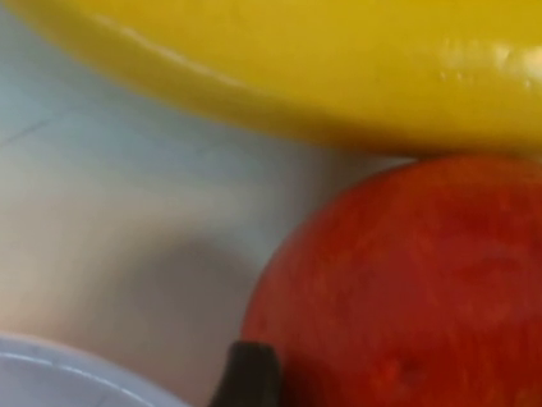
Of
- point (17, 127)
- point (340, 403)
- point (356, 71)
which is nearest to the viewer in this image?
point (340, 403)

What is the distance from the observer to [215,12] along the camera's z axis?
13.2 cm

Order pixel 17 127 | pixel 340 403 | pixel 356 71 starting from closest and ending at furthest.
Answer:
1. pixel 340 403
2. pixel 356 71
3. pixel 17 127

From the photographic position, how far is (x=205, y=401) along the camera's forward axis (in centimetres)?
19.5

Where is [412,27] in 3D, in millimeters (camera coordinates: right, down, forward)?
(24, -30, 134)

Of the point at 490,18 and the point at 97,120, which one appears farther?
the point at 97,120

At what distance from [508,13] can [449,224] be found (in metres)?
0.04

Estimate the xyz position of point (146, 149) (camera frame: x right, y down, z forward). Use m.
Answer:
(-0.029, -0.013, 0.181)

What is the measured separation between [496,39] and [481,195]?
33mm

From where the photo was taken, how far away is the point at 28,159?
179 mm

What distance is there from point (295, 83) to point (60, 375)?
0.10 meters

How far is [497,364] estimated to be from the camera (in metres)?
0.10

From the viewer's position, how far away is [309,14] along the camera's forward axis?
133mm

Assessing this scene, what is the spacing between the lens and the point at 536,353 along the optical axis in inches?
4.08

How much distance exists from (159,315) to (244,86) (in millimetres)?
74

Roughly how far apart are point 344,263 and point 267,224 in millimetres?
71

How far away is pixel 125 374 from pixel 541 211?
10.6 cm

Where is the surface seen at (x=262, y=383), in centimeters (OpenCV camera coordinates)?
(-0.1, 2.2, 9.5)

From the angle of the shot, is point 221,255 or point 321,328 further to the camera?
point 221,255

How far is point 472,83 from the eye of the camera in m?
0.14

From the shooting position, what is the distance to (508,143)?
142 mm

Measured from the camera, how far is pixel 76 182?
0.18 m

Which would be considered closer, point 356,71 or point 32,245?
point 356,71
